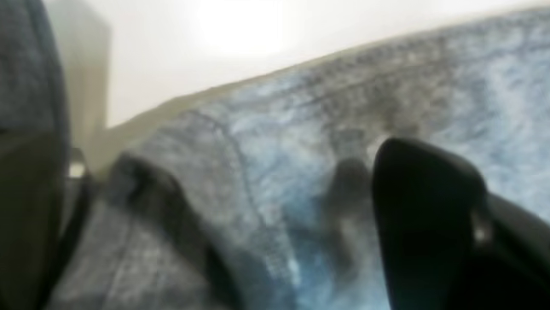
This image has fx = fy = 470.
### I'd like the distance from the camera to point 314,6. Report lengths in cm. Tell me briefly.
Roughly 12.0 cm from the viewpoint.

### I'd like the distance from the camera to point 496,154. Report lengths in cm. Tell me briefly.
Roughly 11.4 cm.

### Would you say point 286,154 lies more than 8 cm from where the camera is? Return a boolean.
true

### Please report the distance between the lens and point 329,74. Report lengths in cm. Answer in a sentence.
I'd estimate 10.9 cm.

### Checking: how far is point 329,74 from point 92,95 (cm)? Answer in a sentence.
It comes to 5.6 cm.

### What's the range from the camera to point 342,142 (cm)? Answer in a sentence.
I'd estimate 10.3 cm.

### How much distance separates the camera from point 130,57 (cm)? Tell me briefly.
Estimated at 11.2 cm.

